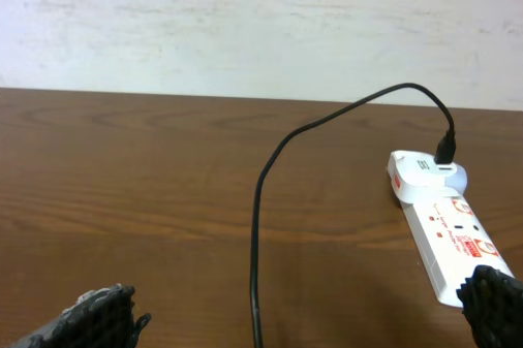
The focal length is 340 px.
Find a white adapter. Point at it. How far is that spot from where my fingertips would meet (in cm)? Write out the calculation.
Where the fingertips would meet: at (286, 307), depth ≈ 9.5 cm
White adapter: at (452, 239), depth ≈ 28.7 cm
Ahead = object depth − fingertip depth = 28.7 − 9.5 = 19.2 cm
Right of the fingertips ≈ 14.2 cm
Down from the fingertips ≈ 1.2 cm
Total distance = √(ahead² + right² + down²) = √(19.2² + 14.2² + 1.2²) = 23.9 cm
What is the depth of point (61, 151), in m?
0.44
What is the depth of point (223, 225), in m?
0.34
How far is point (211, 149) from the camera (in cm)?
45.7
